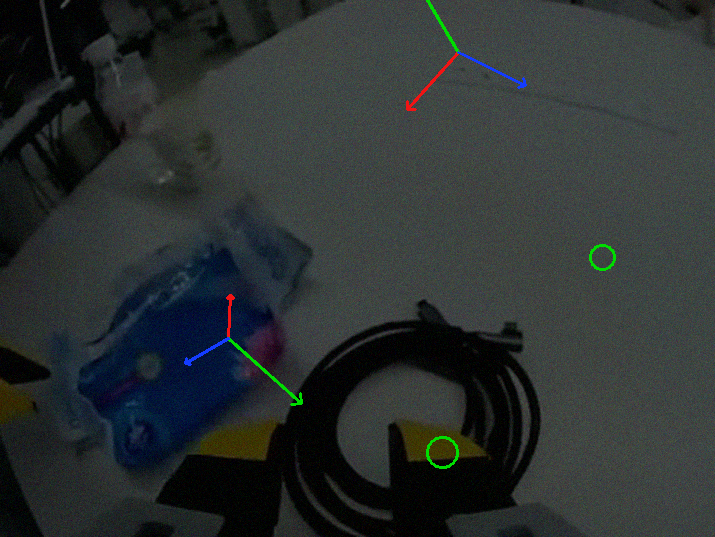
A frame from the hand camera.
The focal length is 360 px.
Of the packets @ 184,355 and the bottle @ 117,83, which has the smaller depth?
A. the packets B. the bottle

A

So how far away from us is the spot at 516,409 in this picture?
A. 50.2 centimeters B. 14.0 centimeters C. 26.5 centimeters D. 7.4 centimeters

B

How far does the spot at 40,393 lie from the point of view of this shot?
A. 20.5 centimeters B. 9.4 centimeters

A

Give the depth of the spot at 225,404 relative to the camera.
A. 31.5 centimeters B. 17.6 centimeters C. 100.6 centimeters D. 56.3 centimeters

B

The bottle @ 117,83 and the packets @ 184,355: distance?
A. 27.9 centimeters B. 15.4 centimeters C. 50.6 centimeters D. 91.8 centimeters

A

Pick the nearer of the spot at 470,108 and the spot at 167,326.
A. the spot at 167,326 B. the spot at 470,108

A

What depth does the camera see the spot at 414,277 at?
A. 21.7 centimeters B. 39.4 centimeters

A

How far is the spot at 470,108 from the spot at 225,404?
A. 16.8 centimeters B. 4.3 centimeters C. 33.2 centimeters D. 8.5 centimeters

C

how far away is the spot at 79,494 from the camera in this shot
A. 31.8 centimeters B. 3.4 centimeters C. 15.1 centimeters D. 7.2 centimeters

C

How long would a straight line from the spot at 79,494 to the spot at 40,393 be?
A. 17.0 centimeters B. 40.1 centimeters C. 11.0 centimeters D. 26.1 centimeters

C

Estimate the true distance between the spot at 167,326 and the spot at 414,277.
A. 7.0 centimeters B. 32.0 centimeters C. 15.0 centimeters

C

